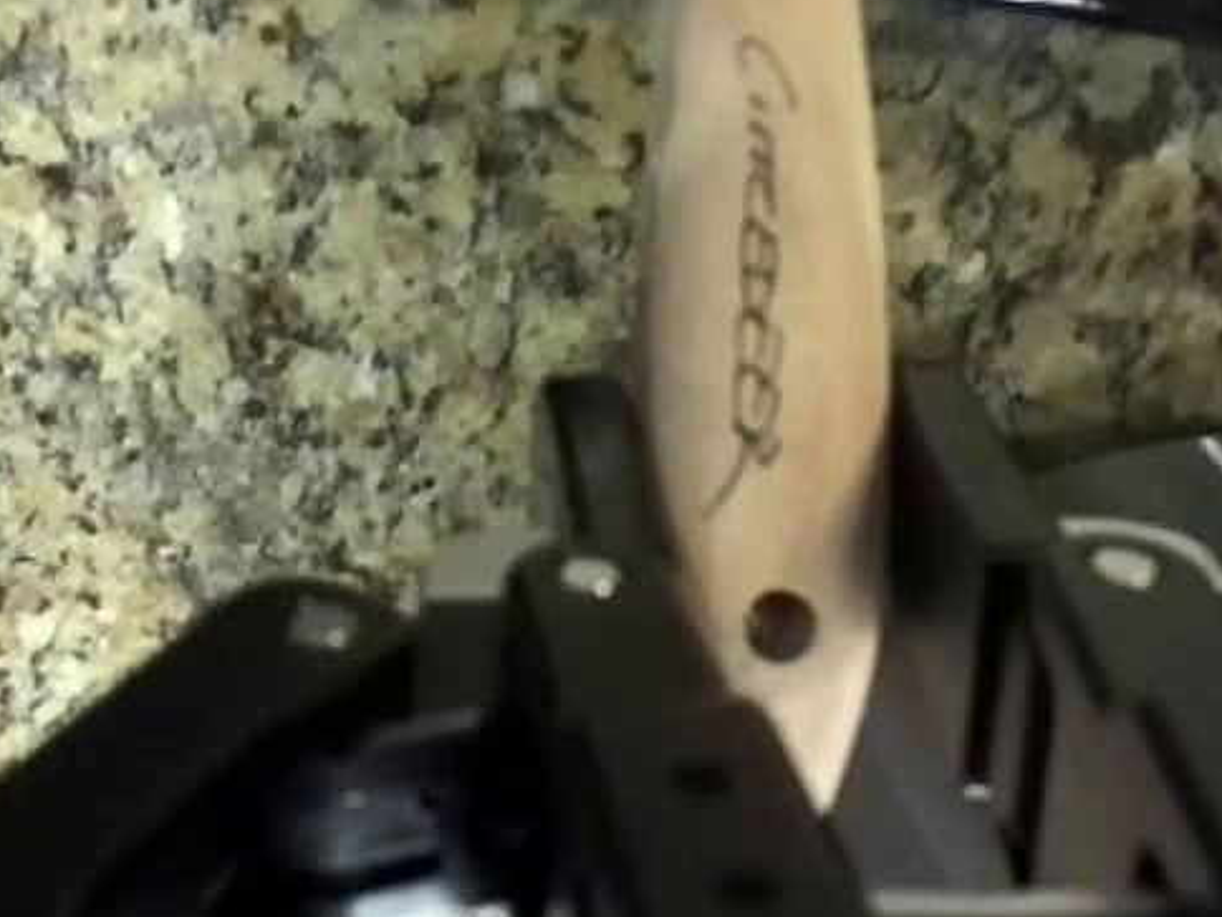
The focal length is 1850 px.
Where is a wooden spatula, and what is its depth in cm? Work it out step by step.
Pixel: (763, 150)
Endpoints: (662, 111), (871, 109)
Apparent size = √((871 − 662)² + (111 − 109)²) = 209 px
Physical size ≈ 1.9 cm
Distance from the camera = focal length × physical size ÷ apparent size = 1850 × 1.9 ÷ 209 = 16.8 cm
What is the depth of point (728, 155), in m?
0.162
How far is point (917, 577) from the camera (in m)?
0.157
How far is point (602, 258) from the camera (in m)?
0.394
